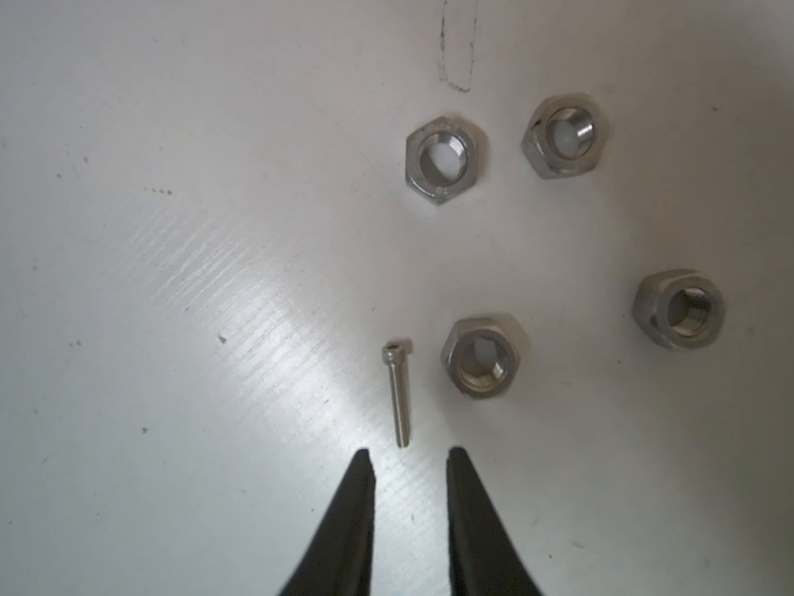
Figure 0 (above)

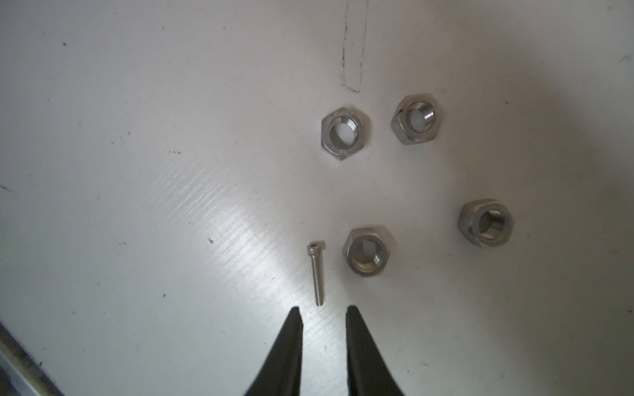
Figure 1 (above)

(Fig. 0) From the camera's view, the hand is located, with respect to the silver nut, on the left.
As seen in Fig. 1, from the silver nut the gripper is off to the left.
